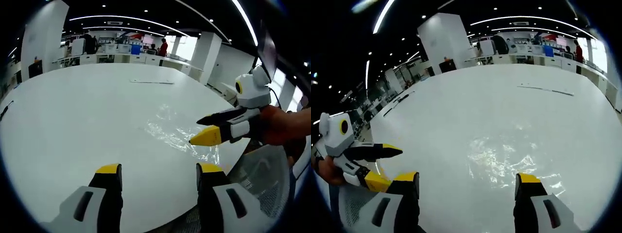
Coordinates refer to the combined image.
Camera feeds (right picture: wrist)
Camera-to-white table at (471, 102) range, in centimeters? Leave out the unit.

40.5

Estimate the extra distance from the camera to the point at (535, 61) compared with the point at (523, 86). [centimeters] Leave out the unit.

221.4

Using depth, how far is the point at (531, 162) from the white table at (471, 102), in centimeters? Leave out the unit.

31.2

